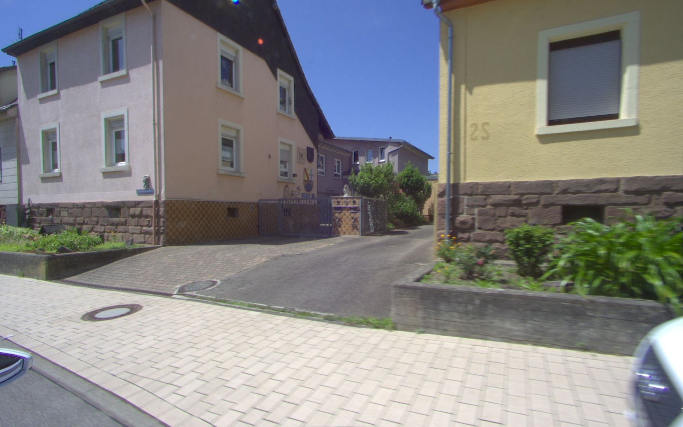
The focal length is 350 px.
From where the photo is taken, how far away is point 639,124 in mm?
5386

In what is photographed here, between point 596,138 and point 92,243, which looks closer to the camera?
point 596,138

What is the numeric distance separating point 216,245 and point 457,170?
7115 millimetres

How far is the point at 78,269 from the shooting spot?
832 centimetres

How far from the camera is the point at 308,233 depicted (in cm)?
1447

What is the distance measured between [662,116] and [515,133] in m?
1.98

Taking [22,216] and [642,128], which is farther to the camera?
[22,216]

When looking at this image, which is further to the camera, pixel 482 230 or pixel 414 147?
pixel 414 147

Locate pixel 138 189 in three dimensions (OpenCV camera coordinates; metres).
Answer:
(-6.29, -0.90, 10.80)

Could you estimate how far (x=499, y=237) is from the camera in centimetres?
626

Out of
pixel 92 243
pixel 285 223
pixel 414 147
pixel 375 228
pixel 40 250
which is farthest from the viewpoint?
pixel 414 147

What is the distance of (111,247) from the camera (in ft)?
30.0

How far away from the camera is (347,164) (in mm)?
28460

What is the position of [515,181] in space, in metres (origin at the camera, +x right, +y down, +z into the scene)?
(3.08, -0.65, 6.17)

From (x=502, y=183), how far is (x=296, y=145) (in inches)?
457

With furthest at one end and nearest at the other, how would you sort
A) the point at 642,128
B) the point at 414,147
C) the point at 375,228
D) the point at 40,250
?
the point at 414,147 → the point at 375,228 → the point at 40,250 → the point at 642,128

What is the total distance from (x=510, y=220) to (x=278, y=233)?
31.0ft

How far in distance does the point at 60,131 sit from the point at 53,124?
2.01 ft

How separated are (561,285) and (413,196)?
14861mm

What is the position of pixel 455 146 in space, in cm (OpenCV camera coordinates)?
(214, -134, 659)

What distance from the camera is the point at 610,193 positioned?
5.55 meters

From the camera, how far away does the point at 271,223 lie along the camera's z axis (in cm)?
1393

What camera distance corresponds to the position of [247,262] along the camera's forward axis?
799 centimetres
